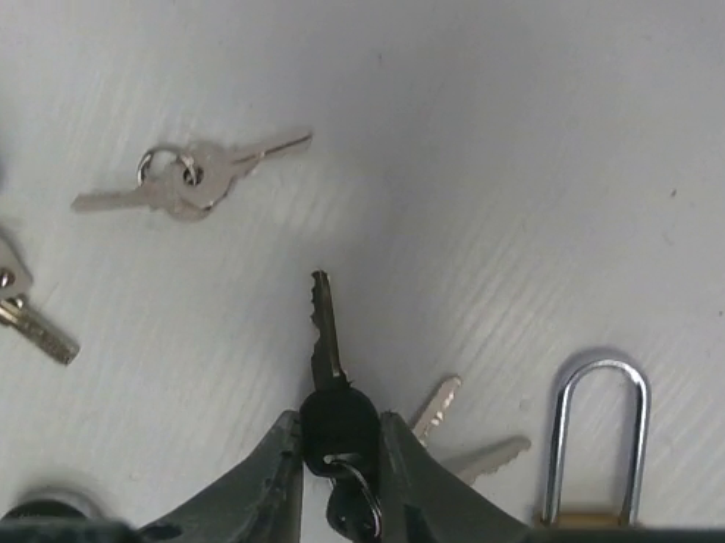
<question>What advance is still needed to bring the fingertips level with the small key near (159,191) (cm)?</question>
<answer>3.7 cm.</answer>
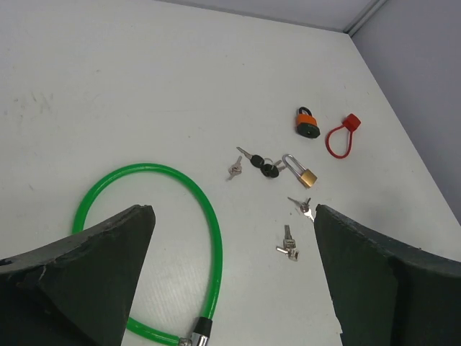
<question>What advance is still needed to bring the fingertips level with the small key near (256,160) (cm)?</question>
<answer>25.0 cm.</answer>
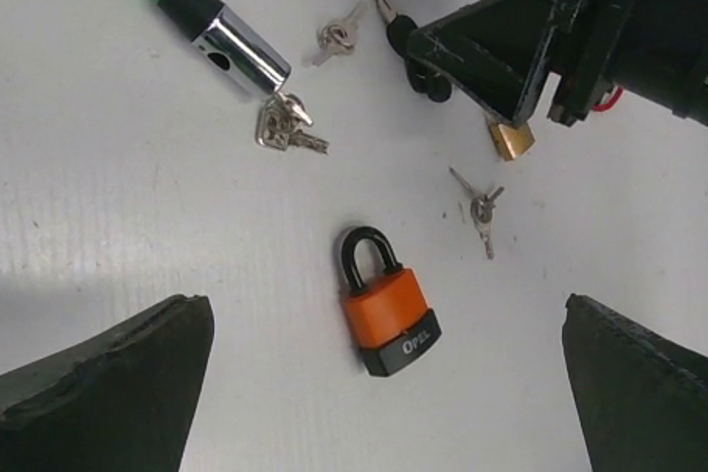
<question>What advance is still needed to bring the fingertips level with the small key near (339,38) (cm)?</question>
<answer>19.3 cm.</answer>
